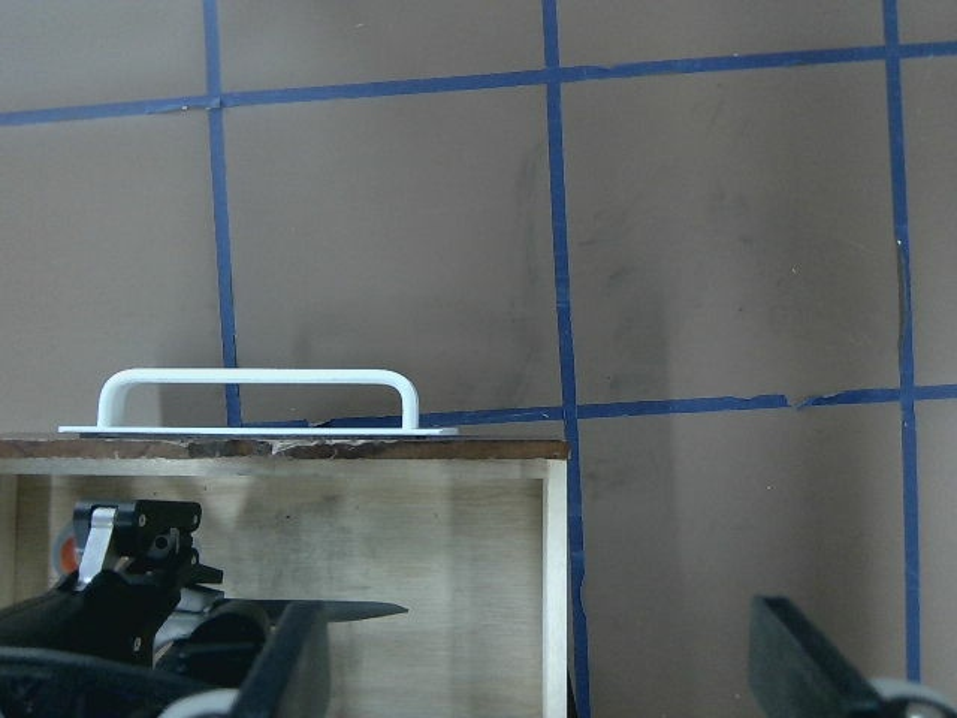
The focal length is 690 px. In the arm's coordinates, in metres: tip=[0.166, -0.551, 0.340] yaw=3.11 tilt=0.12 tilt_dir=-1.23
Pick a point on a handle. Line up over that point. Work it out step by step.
Handle: at (114, 392)
Where the gripper would land: (524, 481)
Offset right in the picture: about -0.216 m
Offset up in the picture: about 0.048 m
Picture right, in the arm's axes = (cos(yaw), sin(yaw)) = (cos(3.11), sin(3.11)) = (-1.000, 0.032)
Picture up, in the arm's axes = (-sin(yaw), cos(yaw)) = (-0.032, -1.000)
Move = offset right * picture right + offset up * picture up = -0.216 * (-1.000, 0.032) + 0.048 * (-0.032, -1.000) = (0.214, -0.055) m
Goal = tip + move = (0.166, -0.551) + (0.214, -0.055) = (0.380, -0.606) m
Distance to move = sqrt(0.214^2 + (-0.055)^2) = 0.221 m
Lined up to begin with (within 0.02 m)? 0.221 >= 0.02, so no
